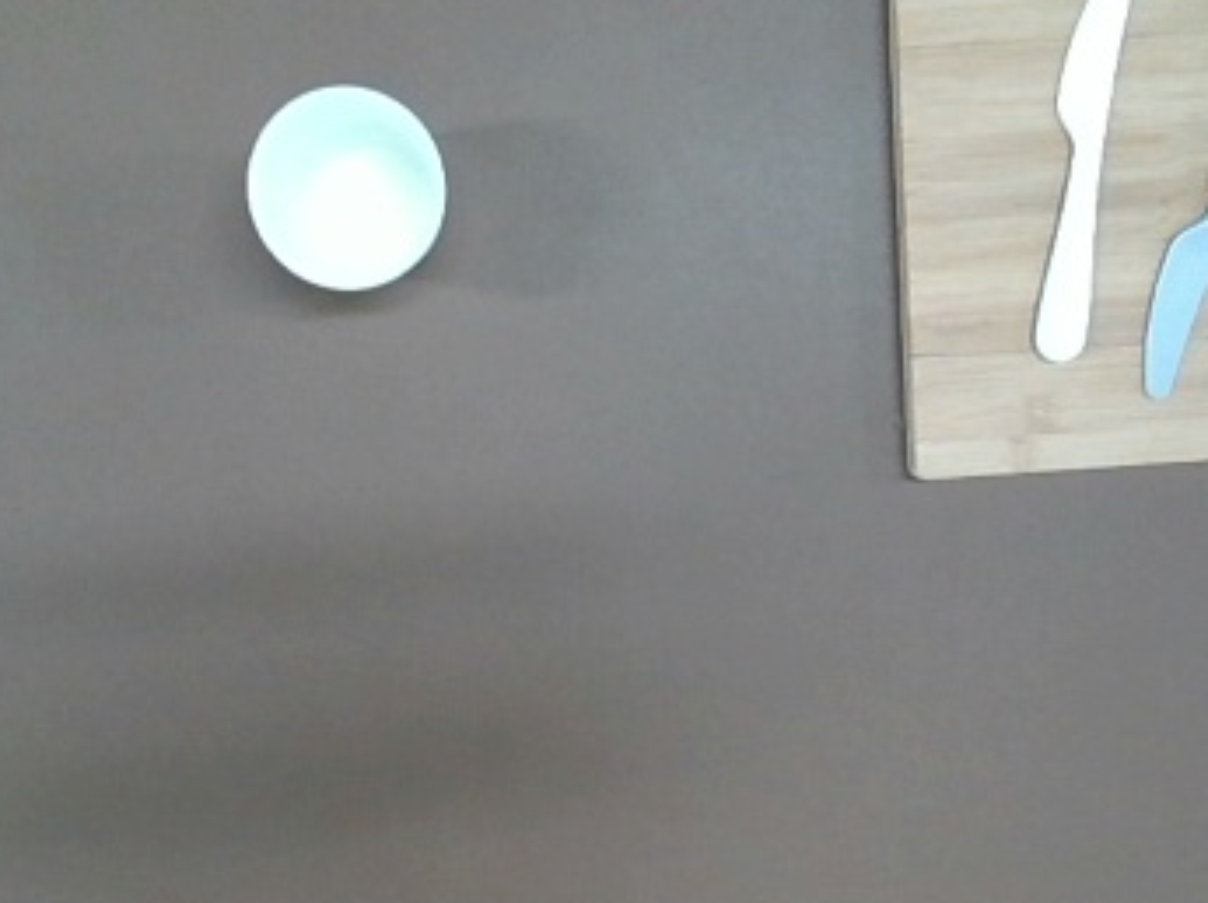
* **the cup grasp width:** 0.08 m
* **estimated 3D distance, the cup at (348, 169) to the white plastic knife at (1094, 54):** 0.32 m
